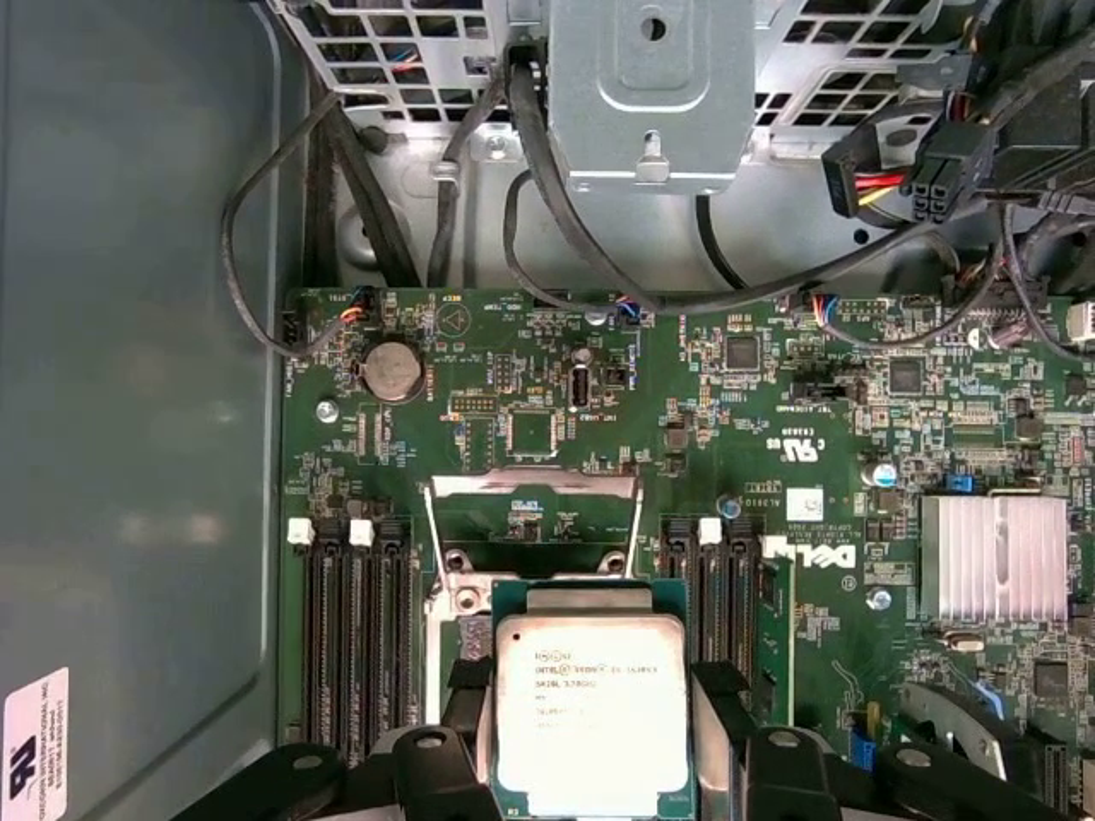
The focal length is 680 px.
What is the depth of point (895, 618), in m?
0.24
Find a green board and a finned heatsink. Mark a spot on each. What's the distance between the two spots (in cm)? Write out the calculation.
Green board: at (690, 411), depth ≈ 23.8 cm
Finned heatsink: at (994, 560), depth ≈ 22.4 cm
Offset across the image ≈ 11.1 cm
Depth offset = 23.8 − 22.4 = 1.4 cm
Distance = √(offset across the image² + depth offset²) = √(11.1² + 1.4²) = 11.2 cm
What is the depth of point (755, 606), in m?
0.23
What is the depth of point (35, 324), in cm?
12.6
